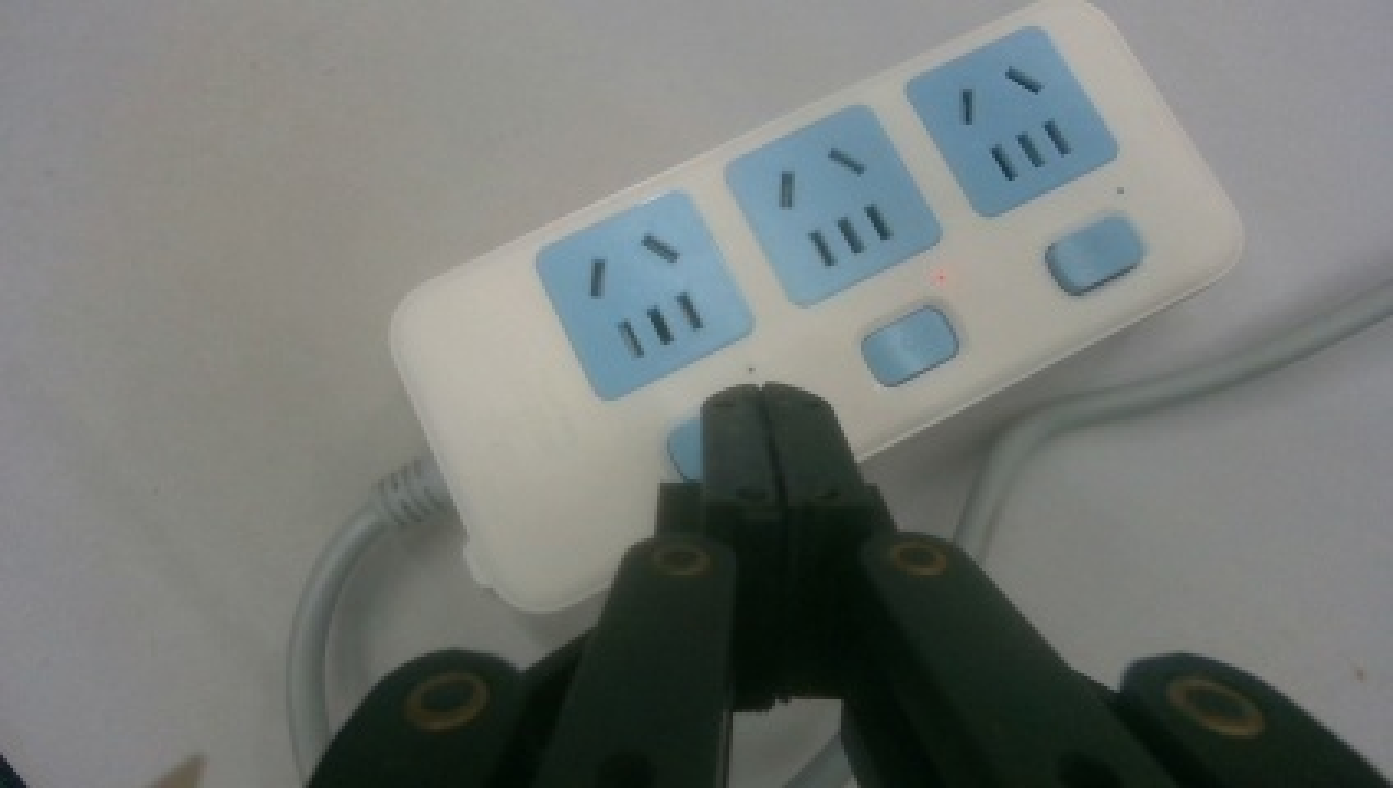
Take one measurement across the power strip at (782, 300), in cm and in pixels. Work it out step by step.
Actual span ≈ 16.4 cm
Edges: (444, 470), (1166, 109)
Apparent span = √((1166 − 444)² + (470 − 109)²) = 807 px
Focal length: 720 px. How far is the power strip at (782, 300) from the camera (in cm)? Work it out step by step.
Distance from the camera = focal length × actual span / apparent span = 720 × 16.4 / 807 = 14.6 cm
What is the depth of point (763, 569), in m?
0.078
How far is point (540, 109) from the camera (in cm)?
18.0
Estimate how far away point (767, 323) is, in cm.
14.0
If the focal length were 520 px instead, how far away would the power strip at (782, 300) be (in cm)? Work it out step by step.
Distance from the camera = focal length × actual span / apparent span = 520 × 16.4 / 807 = 10.6 cm
